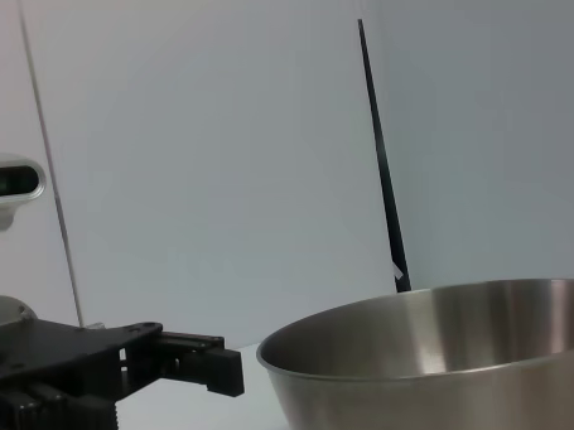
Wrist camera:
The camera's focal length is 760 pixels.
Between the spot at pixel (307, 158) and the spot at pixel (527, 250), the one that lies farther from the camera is the spot at pixel (307, 158).
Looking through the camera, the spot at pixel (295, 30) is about 93 cm away.
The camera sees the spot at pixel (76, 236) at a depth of 82 cm.
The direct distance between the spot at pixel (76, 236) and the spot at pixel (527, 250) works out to 48 cm.
